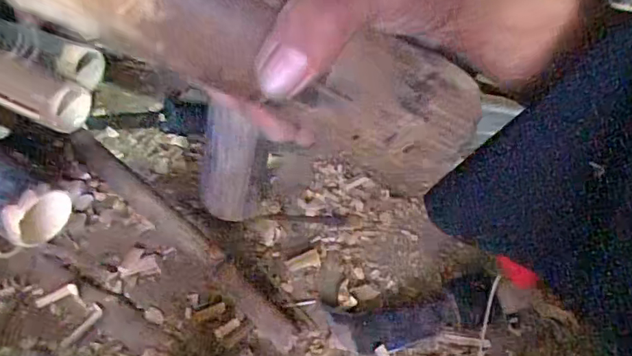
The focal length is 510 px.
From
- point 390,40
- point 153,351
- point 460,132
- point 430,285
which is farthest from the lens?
point 430,285

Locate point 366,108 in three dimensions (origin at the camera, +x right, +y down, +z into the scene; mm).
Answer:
(22, -31, 223)

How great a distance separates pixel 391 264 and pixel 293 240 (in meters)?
0.116

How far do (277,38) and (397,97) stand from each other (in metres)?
0.067

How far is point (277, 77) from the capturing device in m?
0.187

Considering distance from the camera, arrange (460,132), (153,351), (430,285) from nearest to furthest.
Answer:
(460,132) → (153,351) → (430,285)

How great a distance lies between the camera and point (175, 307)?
1.756ft

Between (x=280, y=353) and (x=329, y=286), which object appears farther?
(x=329, y=286)

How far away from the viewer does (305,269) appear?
1.886 ft

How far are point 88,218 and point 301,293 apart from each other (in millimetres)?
270

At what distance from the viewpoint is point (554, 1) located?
26.2 cm

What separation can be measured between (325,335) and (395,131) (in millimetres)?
347

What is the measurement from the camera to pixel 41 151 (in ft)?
2.020

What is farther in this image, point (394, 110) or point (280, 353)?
point (280, 353)

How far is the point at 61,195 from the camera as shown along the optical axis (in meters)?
0.441

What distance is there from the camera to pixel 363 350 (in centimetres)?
51.6

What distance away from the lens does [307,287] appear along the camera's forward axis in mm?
562

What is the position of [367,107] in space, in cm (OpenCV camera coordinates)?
(2.2, -3.1, 22.3)

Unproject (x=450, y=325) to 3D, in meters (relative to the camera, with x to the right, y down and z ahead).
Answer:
(0.139, 0.153, 0.530)

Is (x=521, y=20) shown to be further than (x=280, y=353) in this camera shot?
No

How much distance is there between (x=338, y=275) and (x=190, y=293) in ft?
0.537

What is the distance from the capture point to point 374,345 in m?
0.518

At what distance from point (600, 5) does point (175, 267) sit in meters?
0.777
